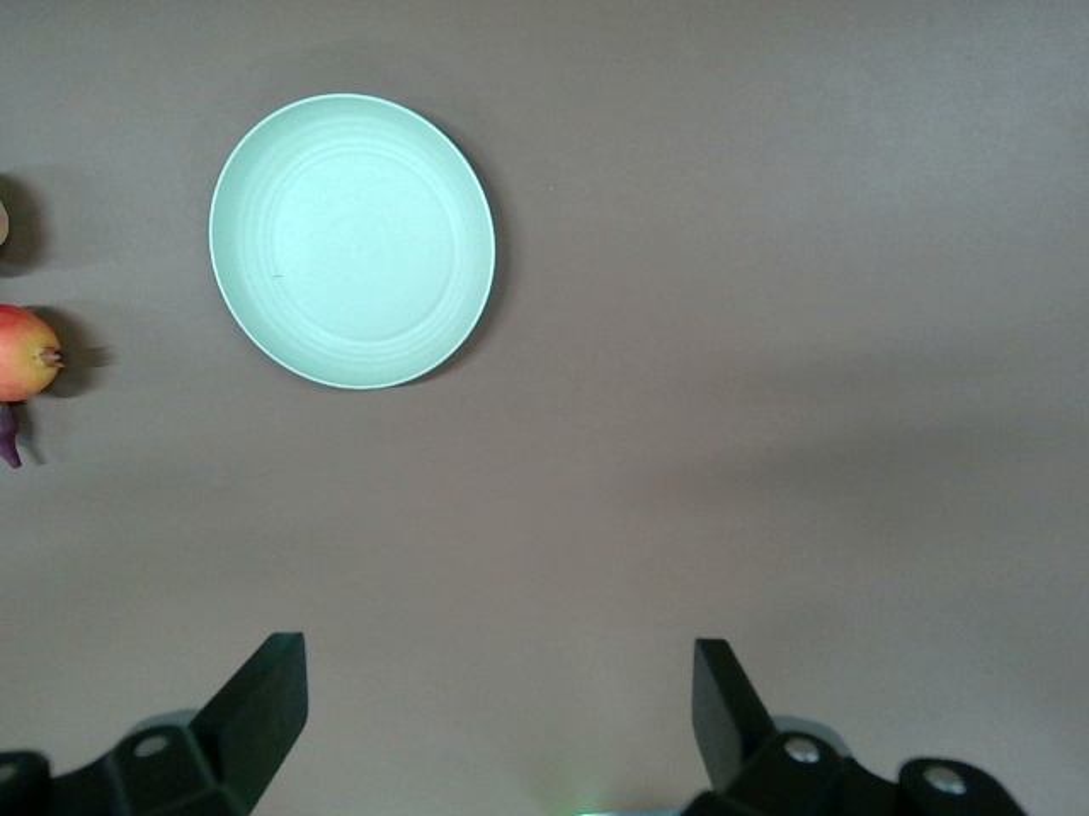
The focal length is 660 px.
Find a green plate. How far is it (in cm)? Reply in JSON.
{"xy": [353, 240], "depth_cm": 53.4}
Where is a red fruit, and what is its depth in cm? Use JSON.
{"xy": [26, 352], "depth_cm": 51.2}
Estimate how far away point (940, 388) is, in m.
0.559
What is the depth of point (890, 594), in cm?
60.4
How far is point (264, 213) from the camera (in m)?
0.526
